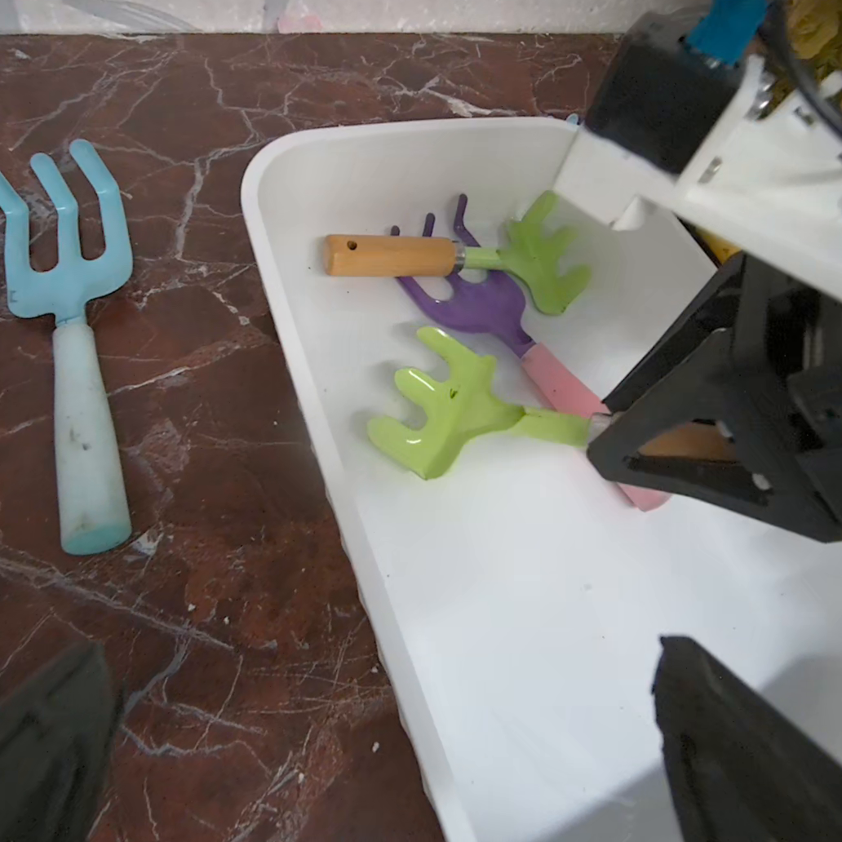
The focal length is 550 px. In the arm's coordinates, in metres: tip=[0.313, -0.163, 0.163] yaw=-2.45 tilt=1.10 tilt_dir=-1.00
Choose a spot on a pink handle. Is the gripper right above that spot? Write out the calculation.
Pink handle: at (565, 392)
Where the gripper would land: (293, 725)
Offset right in the image ~ 0.137 m
Offset up in the image ~ 0.148 m
Image right, in the arm's axes = (cos(yaw), sin(yaw)) = (cos(-2.45), sin(-2.45)) = (-0.770, -0.638)
Image up, in the arm's axes = (-sin(yaw), cos(yaw)) = (0.638, -0.770)
Move = offset right * image right + offset up * image up = 0.137 * (-0.770, -0.638) + 0.148 * (0.638, -0.770) = (-0.011, -0.201) m
Goal = tip + move = (0.313, -0.163) + (-0.011, -0.201) = (0.302, -0.364) m
Length of the move = sqrt((-0.011)**2 + (-0.201)**2) = 0.201 m
Lined up (within 0.02 m)? 0.201 >= 0.02, so no
